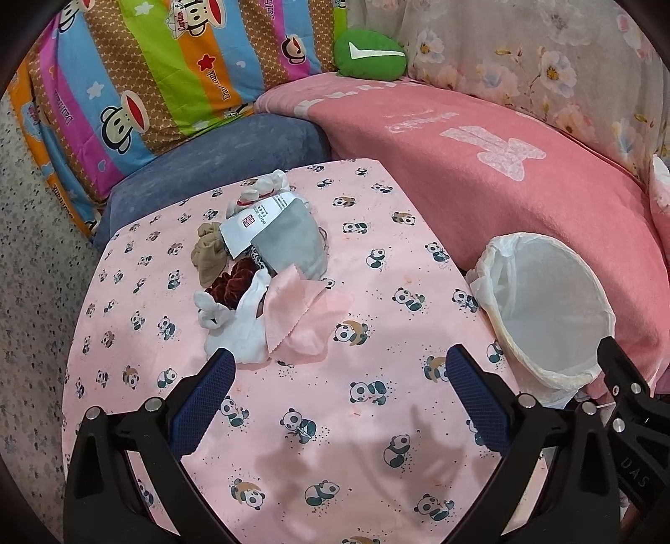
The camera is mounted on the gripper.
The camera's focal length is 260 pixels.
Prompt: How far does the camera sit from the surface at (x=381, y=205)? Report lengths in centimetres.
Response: 39.1

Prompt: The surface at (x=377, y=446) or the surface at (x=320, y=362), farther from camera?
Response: surface at (x=320, y=362)

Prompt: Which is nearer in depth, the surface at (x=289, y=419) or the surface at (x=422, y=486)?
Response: surface at (x=422, y=486)

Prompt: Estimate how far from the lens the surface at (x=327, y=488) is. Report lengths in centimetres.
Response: 16.8

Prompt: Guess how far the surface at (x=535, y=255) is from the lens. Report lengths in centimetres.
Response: 33.4

